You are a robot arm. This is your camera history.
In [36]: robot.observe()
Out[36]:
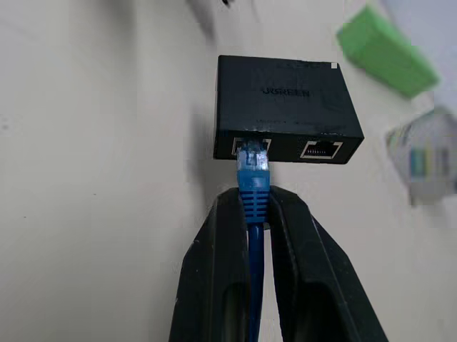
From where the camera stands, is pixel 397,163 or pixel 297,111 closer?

Pixel 297,111.

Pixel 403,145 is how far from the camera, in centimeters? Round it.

29 cm.

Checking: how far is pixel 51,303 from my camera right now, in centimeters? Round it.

9 cm.

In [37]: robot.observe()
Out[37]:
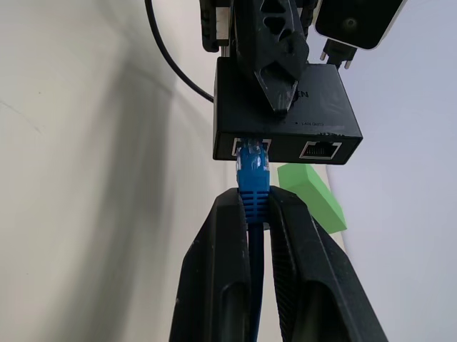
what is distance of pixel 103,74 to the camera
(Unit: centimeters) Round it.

19 cm.

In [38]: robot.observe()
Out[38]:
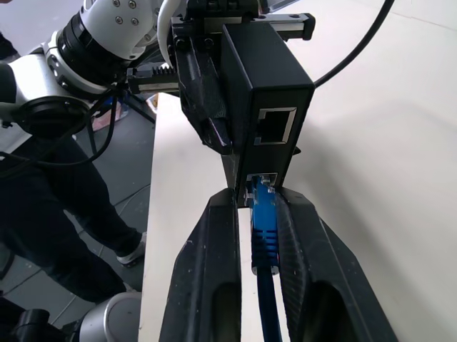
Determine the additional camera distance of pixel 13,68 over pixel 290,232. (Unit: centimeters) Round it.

16 cm.

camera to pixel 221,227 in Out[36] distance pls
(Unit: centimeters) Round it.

7 cm.

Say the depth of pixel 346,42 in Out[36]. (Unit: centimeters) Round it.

35 cm.

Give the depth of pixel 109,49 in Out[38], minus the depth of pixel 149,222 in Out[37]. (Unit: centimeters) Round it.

4 cm.

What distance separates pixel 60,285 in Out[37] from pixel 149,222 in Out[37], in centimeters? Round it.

6 cm.

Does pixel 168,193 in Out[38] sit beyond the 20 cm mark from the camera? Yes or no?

Yes.

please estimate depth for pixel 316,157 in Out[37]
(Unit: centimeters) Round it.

11 cm.

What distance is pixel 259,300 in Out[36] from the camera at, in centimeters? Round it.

8 cm.

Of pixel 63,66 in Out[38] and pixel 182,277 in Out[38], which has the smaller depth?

Pixel 182,277 in Out[38].

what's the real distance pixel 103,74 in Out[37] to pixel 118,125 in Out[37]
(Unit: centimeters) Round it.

4 cm.

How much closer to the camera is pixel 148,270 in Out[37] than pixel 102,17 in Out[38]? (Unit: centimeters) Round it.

3 cm.

